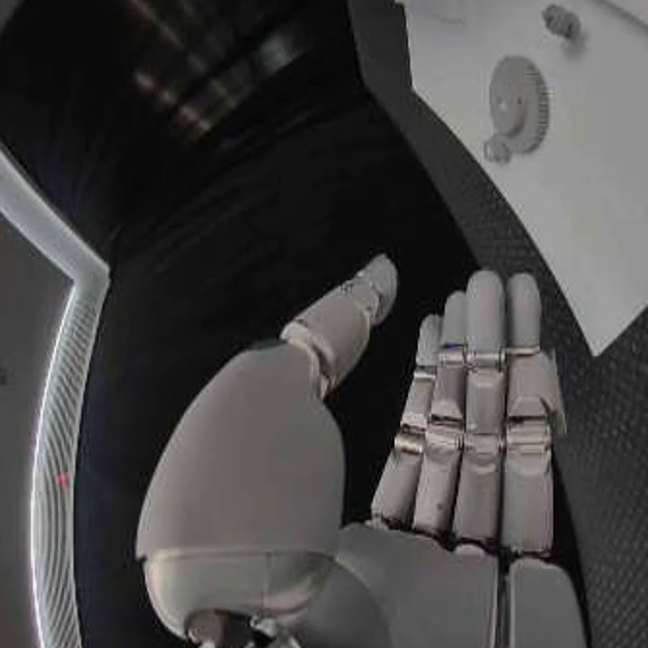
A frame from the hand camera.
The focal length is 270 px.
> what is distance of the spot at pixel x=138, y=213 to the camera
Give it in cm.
Estimated at 149.1 centimeters.
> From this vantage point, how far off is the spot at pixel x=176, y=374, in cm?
The spot at pixel x=176, y=374 sits about 94.3 centimeters away.
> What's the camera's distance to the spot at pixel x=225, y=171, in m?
Estimated at 1.438 meters.
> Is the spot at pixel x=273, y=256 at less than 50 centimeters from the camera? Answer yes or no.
no
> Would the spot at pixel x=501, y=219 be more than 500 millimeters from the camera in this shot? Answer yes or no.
no
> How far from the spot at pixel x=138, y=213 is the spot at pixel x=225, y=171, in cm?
approx 65.3 centimeters
